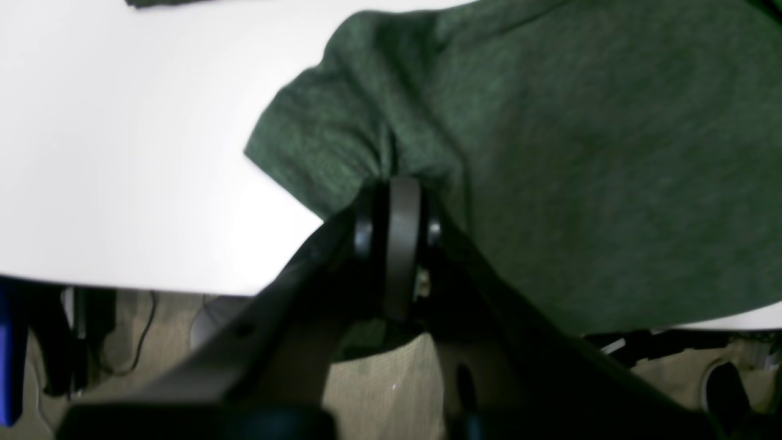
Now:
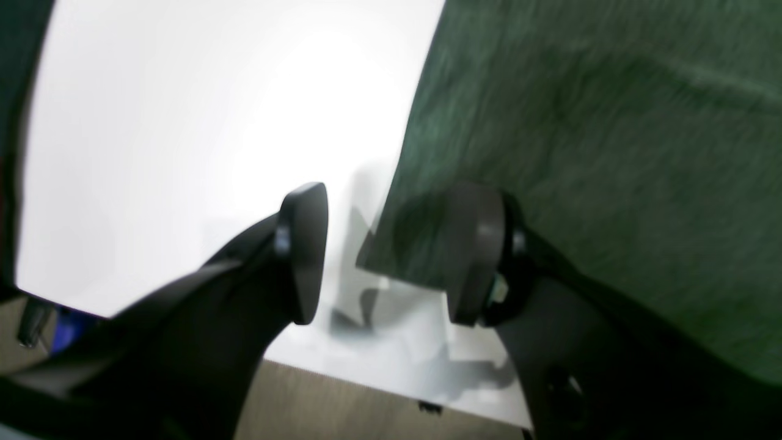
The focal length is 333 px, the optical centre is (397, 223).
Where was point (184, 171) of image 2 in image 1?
[34, 86]
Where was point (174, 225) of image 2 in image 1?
[31, 149]
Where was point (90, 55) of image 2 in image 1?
out of view
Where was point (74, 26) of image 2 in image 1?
out of view
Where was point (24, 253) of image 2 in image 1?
out of view
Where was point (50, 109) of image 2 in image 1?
out of view
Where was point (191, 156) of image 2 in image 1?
[39, 67]
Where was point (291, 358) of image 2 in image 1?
[180, 276]
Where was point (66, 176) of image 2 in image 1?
out of view
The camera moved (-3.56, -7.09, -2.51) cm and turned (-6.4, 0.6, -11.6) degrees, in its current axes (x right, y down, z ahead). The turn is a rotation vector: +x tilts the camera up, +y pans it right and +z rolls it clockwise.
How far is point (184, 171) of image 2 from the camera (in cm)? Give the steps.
In image 1: (34, 86)
Lens distortion: too large to triangulate
Estimated depth ≈ 13.9 cm
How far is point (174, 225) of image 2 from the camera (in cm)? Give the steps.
In image 1: (31, 149)
Lens distortion: too large to triangulate
Estimated depth ≈ 14.3 cm
